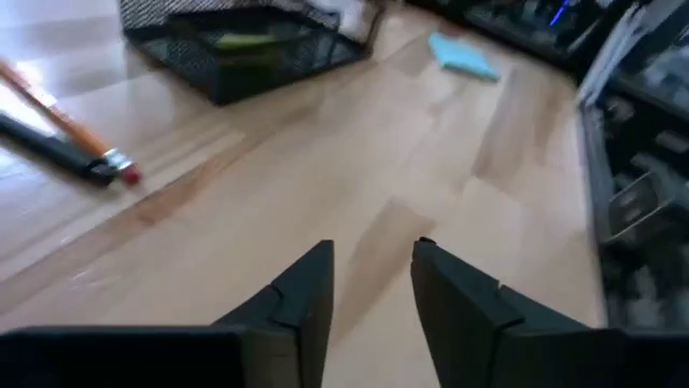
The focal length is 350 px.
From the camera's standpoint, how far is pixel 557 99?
0.466 m

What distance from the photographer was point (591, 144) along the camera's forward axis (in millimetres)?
385

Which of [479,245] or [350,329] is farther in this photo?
[479,245]

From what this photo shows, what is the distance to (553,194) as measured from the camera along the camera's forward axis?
0.280 metres

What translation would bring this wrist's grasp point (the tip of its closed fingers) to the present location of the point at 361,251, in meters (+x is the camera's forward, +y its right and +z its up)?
(0.071, -0.003, -0.009)

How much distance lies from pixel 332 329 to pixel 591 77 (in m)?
0.542

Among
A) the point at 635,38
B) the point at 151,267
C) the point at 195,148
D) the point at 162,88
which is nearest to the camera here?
the point at 151,267

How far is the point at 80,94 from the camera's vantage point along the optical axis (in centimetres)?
20.1

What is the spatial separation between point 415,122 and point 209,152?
0.174 metres

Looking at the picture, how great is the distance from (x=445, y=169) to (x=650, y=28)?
514mm

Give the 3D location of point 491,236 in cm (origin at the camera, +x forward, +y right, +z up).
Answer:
(22.0, 9.1, -2.5)

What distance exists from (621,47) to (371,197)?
1.677 feet

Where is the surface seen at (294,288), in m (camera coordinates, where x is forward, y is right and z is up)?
(0.072, -0.011, -0.019)

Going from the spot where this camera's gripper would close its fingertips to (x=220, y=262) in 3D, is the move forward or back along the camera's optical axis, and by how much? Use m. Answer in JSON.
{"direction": "forward", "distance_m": 0.043}

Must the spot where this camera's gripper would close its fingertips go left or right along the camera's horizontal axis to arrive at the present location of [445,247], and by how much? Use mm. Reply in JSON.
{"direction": "right", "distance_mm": 46}

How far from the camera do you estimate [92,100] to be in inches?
7.90

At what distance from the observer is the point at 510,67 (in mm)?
510

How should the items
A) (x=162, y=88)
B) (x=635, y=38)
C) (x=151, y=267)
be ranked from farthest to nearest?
(x=635, y=38) > (x=162, y=88) > (x=151, y=267)

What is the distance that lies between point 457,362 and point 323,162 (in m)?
0.164

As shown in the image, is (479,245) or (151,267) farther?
(479,245)

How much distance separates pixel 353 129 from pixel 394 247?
10.8 cm

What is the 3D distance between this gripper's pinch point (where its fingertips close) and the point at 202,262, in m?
0.083

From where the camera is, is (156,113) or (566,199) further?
(566,199)

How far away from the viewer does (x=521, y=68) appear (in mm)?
524

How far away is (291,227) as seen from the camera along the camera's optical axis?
0.584 feet

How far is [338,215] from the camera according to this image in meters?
0.194

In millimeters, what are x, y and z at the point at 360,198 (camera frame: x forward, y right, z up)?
(209, 8, -1)
